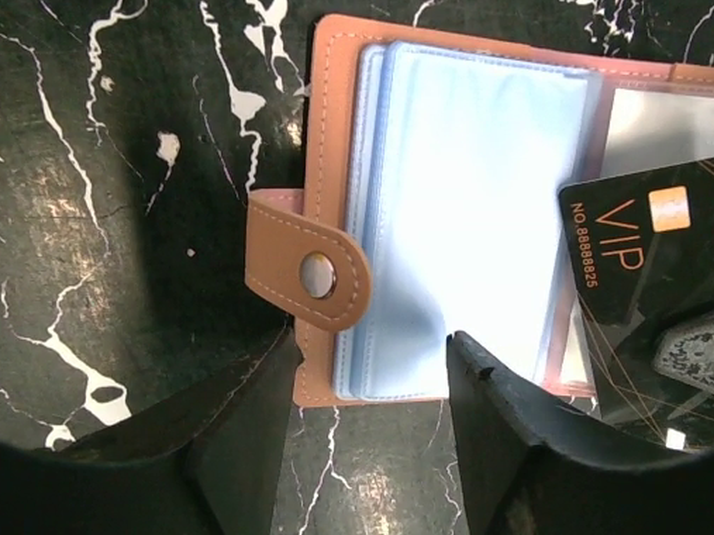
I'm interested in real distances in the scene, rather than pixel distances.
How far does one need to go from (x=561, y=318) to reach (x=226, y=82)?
118 millimetres

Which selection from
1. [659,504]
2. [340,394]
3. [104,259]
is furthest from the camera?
[340,394]

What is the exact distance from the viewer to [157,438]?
0.075 meters

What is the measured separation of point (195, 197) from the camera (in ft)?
0.446

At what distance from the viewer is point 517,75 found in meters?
0.139

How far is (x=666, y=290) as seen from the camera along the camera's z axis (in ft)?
0.478

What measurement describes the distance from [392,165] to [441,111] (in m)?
0.018

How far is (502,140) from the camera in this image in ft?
0.470

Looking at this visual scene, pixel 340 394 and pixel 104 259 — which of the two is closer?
pixel 104 259

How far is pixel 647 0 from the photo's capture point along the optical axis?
154mm

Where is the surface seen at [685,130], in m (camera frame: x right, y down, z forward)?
(0.088, -0.037, 0.143)

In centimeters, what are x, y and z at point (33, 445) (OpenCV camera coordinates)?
(-8.3, 4.6, 14.2)

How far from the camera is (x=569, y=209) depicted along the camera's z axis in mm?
151

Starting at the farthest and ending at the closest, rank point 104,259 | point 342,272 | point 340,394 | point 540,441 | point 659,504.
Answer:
1. point 340,394
2. point 104,259
3. point 342,272
4. point 540,441
5. point 659,504

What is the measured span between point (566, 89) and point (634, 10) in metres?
0.037

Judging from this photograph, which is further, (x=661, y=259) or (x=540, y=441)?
(x=661, y=259)

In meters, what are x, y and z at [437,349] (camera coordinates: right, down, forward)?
(0.023, 0.023, 0.156)

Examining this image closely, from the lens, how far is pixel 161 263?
0.454 feet

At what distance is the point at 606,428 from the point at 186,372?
10.7 cm

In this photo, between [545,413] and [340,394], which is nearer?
[545,413]

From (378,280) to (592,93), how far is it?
0.256 ft

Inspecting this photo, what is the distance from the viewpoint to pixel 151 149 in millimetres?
130

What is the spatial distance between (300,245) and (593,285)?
89mm
